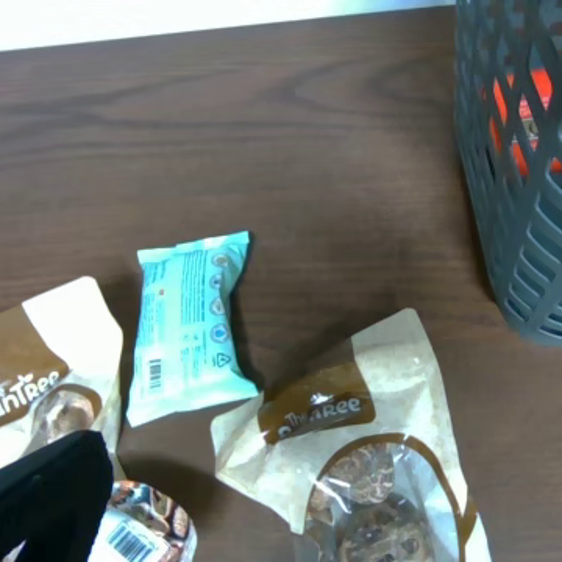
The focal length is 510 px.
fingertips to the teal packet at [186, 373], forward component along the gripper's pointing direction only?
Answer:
The teal packet at [186, 373] is 0.193 m ahead.
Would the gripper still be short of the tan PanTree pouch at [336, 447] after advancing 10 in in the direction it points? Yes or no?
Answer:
No.
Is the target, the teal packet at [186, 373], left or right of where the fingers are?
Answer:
Left, that's it.
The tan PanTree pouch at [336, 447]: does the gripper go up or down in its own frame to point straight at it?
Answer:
You'd move down.
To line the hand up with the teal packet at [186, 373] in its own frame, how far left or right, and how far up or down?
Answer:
It's 0.103 m left and 0.123 m down.
